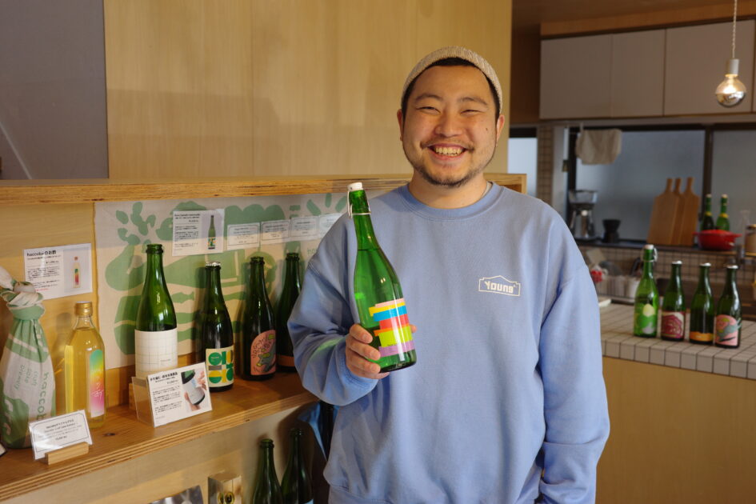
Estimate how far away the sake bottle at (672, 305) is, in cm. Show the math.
Edge pixels: (676, 260), (672, 340)
True span ≈ 26.9 cm
Span in pixels = √((676 − 672)² + (340 − 260)²) = 80 px
Focal length ≈ 840 px
Distance from the camera = focal length × true span / span in pixels = 840 × 26.9 / 80 = 282.4 cm
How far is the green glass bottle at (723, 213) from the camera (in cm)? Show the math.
Edge pixels: (722, 194), (722, 230)
True span ≈ 22.0 cm
Span in pixels = 230 − 194 = 36 px
Distance from the camera = focal length × true span / span in pixels = 840 × 22.0 / 36 = 513.3 cm
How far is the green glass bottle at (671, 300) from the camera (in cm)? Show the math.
Edge pixels: (676, 260), (672, 341)
True span ≈ 26.9 cm
Span in pixels = √((676 − 672)² + (341 − 260)²) = 81 px
Distance from the camera = focal length × true span / span in pixels = 840 × 26.9 / 81 = 279.0 cm
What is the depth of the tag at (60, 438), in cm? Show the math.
Edge pixels: (30, 442), (89, 428)
True span ≈ 9.8 cm
Span in pixels = √((89 − 30)² + (442 − 428)²) = 61 px
Distance from the camera = focal length × true span / span in pixels = 840 × 9.8 / 61 = 135.0 cm
